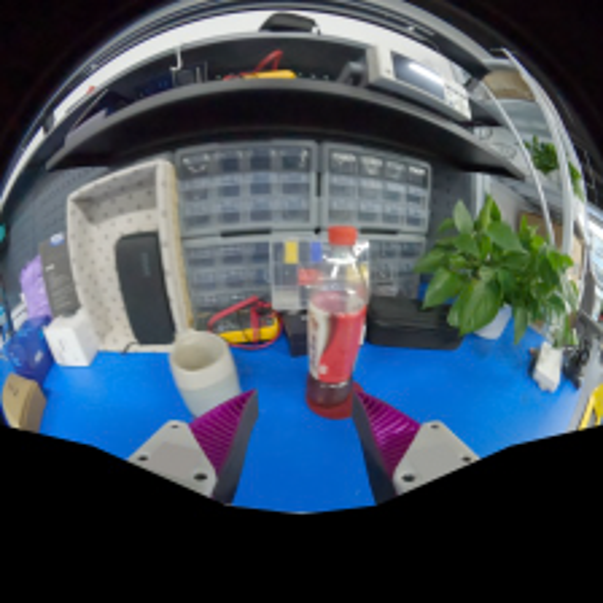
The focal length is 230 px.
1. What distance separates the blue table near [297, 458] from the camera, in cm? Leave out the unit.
22.8
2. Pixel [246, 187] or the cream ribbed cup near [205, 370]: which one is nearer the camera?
cream ribbed cup near [205, 370]
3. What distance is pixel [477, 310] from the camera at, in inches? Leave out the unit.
11.7
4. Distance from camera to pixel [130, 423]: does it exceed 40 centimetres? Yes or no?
no
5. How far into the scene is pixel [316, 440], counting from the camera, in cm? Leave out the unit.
25.4
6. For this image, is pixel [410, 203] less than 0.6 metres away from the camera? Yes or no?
yes
